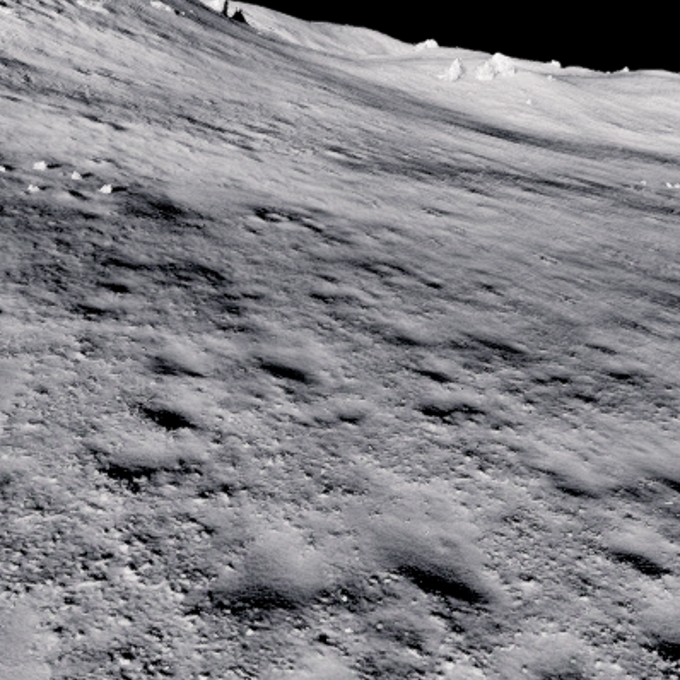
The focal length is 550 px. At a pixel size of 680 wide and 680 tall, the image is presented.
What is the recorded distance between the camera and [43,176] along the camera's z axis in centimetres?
1576

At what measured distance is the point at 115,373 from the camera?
781 centimetres

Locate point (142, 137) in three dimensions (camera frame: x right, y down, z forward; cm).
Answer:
(-702, -717, 2177)

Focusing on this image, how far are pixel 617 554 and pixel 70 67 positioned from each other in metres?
34.0

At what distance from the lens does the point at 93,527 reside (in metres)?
5.34

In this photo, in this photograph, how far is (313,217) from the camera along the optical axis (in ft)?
52.5

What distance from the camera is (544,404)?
837 cm

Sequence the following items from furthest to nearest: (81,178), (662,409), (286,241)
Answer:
(81,178), (286,241), (662,409)

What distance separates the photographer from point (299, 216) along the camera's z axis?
15967mm

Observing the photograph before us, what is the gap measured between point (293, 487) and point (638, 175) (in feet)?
125

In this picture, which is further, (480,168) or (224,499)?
(480,168)

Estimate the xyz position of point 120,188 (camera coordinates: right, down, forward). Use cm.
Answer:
(-574, -389, 1582)

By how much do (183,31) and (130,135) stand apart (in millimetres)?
33029

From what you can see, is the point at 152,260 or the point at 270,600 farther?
the point at 152,260

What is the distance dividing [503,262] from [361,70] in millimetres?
60766

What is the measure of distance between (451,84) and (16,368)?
7308 cm

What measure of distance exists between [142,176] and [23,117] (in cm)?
732

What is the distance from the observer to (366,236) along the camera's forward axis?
15109mm

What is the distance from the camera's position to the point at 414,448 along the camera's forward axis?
6990 millimetres

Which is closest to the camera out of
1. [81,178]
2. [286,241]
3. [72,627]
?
[72,627]

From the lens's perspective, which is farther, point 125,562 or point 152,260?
point 152,260

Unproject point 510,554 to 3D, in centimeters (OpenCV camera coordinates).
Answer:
(183, 230, 548)

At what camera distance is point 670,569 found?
18.0ft
